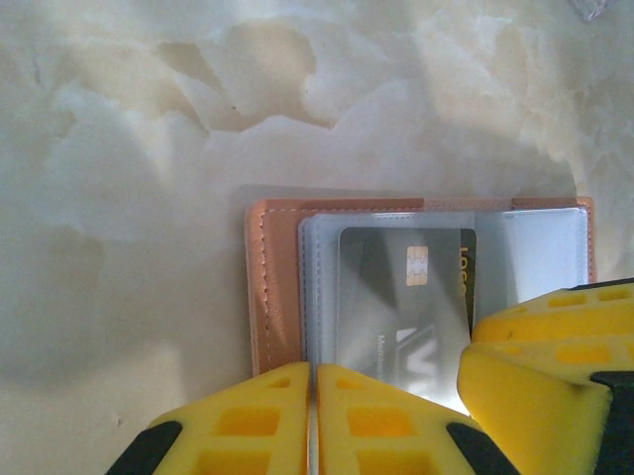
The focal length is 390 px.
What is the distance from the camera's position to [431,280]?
112mm

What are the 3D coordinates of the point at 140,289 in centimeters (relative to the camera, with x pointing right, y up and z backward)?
(-3.7, -1.1, -8.4)

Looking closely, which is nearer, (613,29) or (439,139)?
(439,139)

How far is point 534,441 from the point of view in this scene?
0.081 metres

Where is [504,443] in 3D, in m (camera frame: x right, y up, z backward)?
(0.045, -0.047, -0.089)

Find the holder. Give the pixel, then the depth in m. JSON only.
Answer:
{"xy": [272, 297], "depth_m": 0.094}

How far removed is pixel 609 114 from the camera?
18.4 centimetres

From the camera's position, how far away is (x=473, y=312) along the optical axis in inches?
4.84

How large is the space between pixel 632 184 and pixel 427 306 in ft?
0.535

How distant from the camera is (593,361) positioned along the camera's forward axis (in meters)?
0.085

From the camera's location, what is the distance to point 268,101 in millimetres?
98

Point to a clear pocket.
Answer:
(535, 252)

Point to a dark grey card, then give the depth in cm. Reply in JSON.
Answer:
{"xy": [396, 317], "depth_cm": 10.6}

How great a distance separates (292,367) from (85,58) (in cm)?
7.7

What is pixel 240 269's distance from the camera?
0.095 m

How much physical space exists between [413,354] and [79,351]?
82 millimetres

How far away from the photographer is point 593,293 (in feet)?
0.384

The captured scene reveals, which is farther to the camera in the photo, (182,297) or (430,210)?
(430,210)

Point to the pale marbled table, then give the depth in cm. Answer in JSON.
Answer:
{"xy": [149, 147], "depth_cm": 8.4}

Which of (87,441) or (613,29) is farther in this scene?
(613,29)
